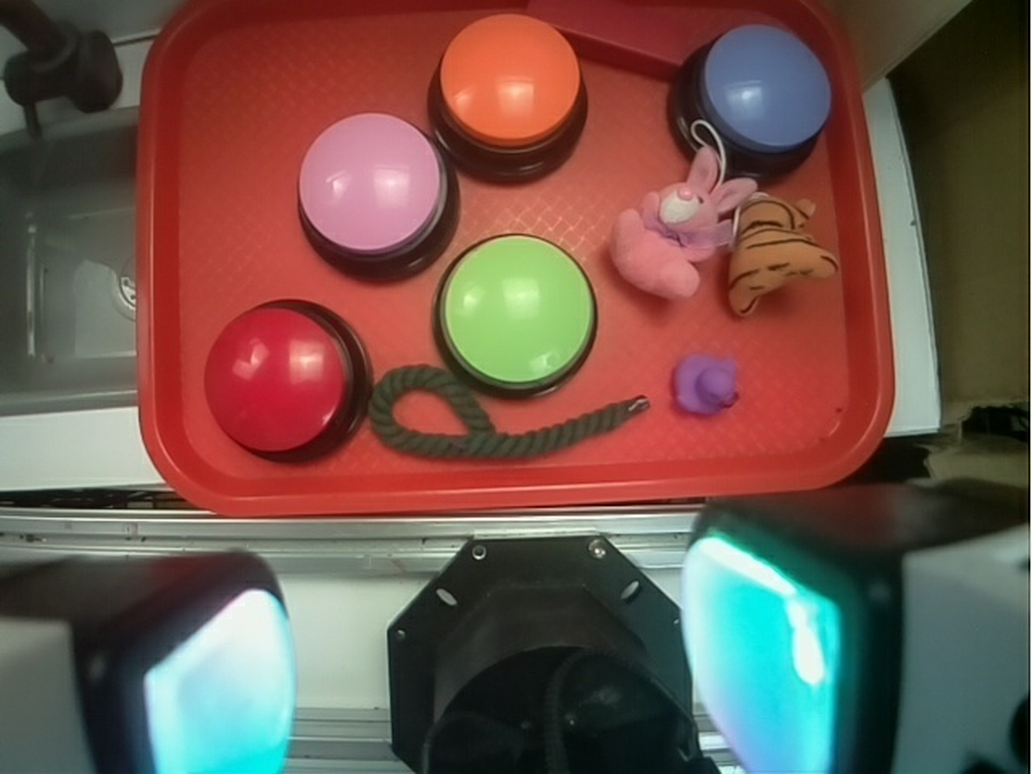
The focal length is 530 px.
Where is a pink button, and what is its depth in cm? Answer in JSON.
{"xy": [371, 170], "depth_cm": 26.6}
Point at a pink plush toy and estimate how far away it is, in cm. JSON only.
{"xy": [679, 229], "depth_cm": 26.7}
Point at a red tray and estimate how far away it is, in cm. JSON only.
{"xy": [249, 76], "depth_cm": 29.9}
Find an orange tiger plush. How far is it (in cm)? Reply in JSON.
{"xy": [776, 253], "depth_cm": 25.6}
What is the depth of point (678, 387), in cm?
29.0
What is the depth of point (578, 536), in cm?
27.7
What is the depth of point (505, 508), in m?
0.288
